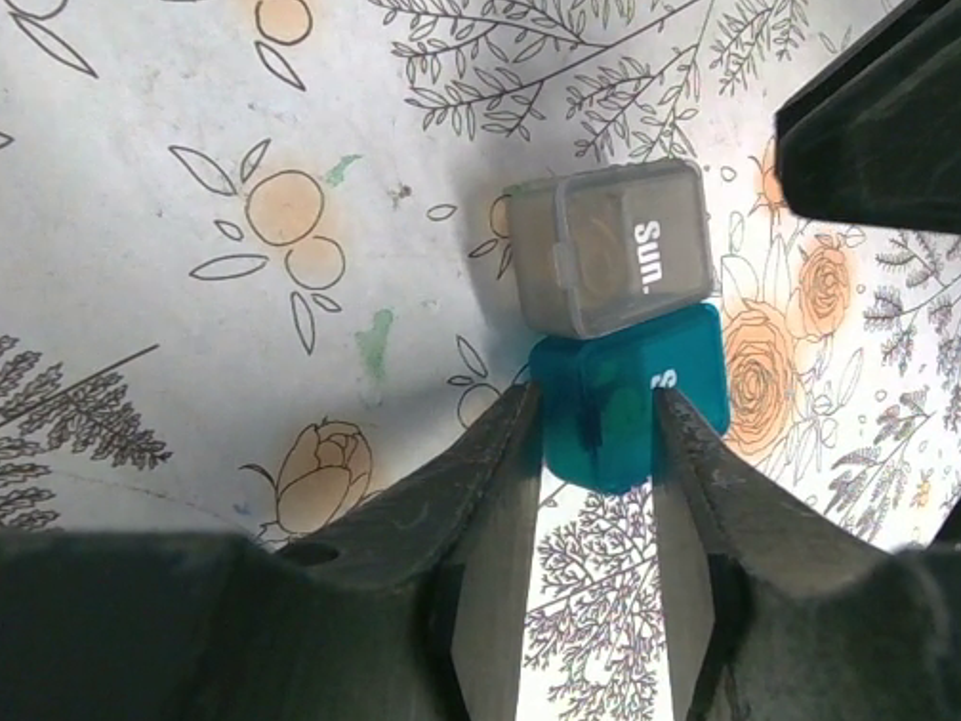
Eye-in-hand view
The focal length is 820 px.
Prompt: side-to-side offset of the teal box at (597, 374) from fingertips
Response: right 0.001 m

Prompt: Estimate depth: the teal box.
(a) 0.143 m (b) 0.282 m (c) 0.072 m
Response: a

